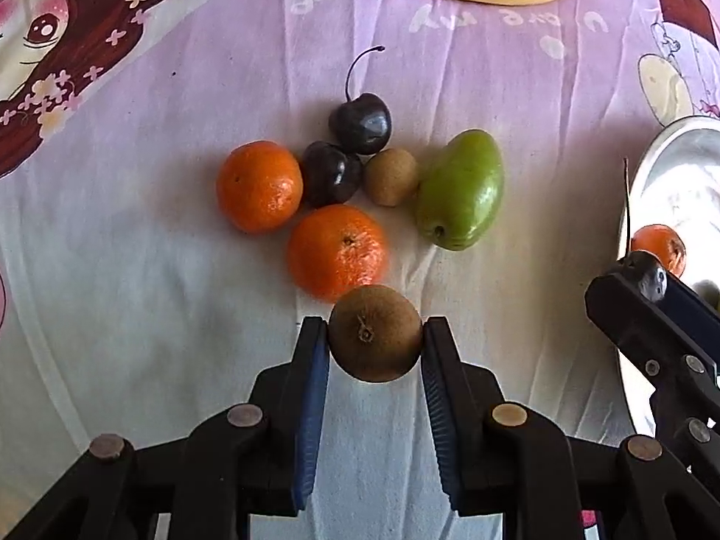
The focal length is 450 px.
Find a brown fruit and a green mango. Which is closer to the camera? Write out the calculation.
Brown fruit: pixel (374, 328), depth ~ 11.1 cm
Green mango: pixel (460, 196), depth ~ 18.8 cm
Depths: 11.1 < 18.8
Answer: brown fruit
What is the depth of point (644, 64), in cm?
26.5
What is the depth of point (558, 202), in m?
0.228
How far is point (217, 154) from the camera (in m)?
0.197
